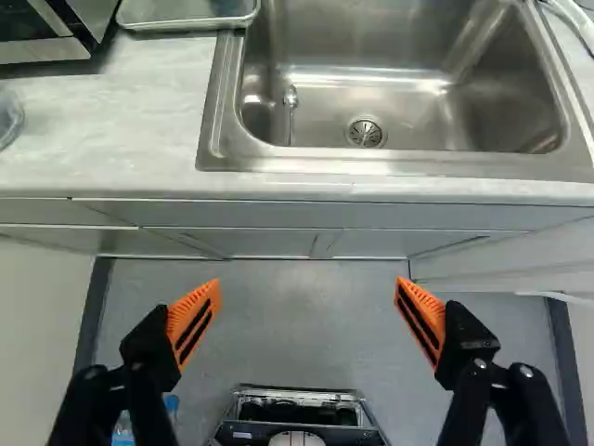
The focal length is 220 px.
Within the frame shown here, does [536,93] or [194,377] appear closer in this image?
[536,93]

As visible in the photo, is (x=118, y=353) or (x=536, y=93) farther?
(x=118, y=353)

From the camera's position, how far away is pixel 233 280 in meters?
1.08

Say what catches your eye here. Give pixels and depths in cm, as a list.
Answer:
- tray (190, 25): 35.0 cm
- sink (371, 163): 31.2 cm

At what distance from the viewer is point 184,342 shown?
0.426 feet

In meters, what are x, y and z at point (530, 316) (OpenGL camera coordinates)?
(1.154, -0.438, -1.113)

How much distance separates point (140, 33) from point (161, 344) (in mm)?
519

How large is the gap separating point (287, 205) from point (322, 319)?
0.86 m

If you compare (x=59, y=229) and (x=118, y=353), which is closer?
(x=59, y=229)

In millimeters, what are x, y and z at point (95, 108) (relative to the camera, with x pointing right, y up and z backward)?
(-324, 189, -333)

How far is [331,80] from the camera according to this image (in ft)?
1.95

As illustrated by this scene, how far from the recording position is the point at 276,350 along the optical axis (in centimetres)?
101.7

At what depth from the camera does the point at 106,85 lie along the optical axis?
343 millimetres

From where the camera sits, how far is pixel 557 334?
1.07 meters

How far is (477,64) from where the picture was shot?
0.52 meters

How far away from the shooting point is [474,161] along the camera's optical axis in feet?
1.04

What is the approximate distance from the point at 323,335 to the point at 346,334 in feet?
0.36

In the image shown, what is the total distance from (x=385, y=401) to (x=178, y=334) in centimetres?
118.9
